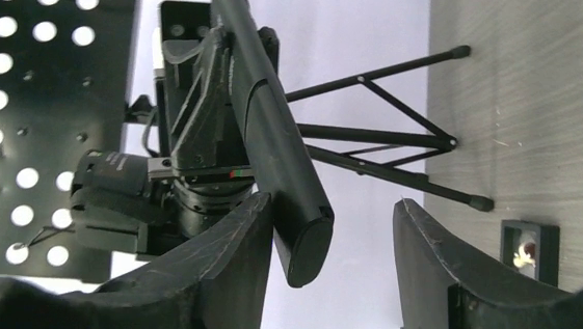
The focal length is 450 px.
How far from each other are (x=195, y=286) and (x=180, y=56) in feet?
0.731

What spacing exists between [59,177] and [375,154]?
475mm

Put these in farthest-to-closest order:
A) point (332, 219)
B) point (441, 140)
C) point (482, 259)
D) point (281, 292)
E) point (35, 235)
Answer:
point (281, 292) → point (441, 140) → point (35, 235) → point (332, 219) → point (482, 259)

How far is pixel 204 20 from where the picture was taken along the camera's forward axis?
0.328 m

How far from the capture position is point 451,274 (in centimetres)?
7.9

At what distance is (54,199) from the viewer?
544 millimetres

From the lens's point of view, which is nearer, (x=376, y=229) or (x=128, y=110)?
(x=128, y=110)

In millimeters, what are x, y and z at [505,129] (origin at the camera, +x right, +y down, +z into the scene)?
(245, -40, 488)

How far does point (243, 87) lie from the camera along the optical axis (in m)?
0.181

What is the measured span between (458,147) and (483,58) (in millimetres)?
129

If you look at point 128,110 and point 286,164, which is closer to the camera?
point 286,164

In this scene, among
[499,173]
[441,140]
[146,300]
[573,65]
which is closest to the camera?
[146,300]

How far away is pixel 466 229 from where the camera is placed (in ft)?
1.883

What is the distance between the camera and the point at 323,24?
0.830m

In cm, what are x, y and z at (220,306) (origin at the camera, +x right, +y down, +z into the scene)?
(-1.2, 2.6, 8.3)

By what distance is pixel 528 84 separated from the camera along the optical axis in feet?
1.471

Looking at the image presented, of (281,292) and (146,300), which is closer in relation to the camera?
(146,300)

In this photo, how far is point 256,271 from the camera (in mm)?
114

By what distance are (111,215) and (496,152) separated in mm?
411

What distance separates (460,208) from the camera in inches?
23.31

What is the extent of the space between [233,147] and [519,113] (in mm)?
354

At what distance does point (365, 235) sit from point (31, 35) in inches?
22.81

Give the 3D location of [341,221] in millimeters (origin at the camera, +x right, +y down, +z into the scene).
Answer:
(92, 103, 812)
